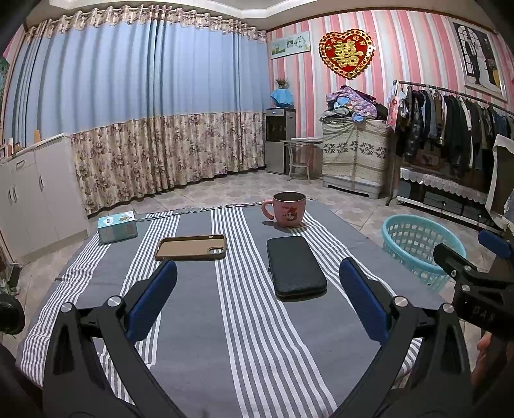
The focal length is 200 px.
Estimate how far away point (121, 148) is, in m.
1.777
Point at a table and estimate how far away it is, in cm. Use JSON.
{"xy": [243, 347], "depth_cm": 18.7}
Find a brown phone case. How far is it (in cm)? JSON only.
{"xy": [192, 247], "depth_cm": 38.9}
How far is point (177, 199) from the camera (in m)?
2.104
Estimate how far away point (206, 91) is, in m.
2.289
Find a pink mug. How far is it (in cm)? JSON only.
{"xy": [287, 209], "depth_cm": 44.1}
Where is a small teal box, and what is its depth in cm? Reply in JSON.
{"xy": [117, 227], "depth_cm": 39.4}
